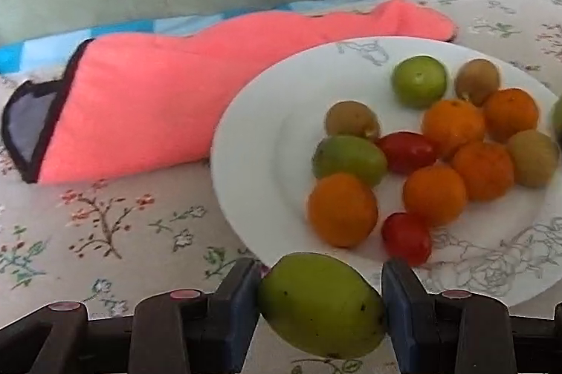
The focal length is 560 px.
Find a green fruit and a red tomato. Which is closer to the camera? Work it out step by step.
Green fruit: pixel (314, 299), depth ≈ 13.5 cm
Red tomato: pixel (405, 232), depth ≈ 23.5 cm
Compare the depths: 13.5 < 23.5
Closer to the camera: green fruit
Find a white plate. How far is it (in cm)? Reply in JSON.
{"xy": [508, 248], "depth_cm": 24.2}
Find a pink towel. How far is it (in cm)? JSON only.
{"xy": [137, 102], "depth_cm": 30.0}
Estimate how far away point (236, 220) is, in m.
0.247
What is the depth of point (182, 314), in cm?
10.0
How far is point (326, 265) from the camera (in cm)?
14.3
